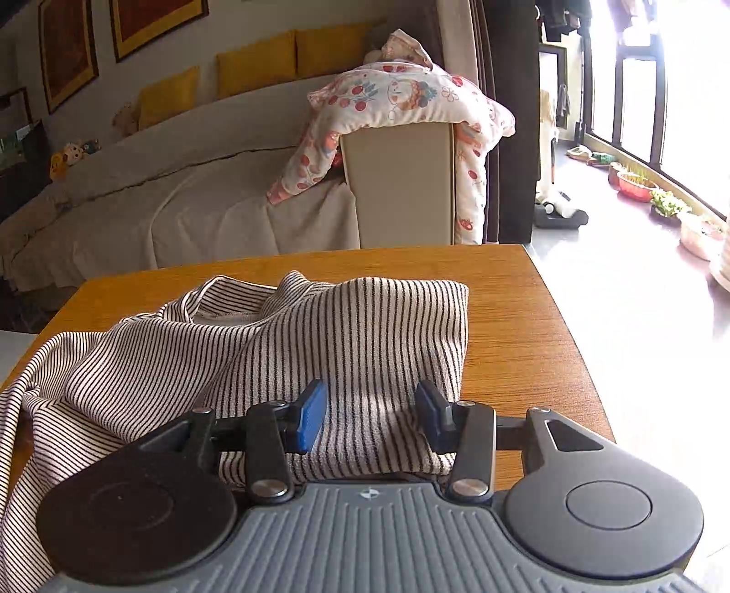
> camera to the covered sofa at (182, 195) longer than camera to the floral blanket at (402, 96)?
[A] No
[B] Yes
B
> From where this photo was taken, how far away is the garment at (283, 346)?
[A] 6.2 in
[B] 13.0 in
A
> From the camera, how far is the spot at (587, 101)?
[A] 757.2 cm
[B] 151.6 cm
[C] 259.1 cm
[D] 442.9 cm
C
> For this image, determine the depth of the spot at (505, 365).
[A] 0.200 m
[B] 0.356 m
A
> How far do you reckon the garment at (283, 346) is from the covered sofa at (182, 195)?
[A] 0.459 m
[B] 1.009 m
B
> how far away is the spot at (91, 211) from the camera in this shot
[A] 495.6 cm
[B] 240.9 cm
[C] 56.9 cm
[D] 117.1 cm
D
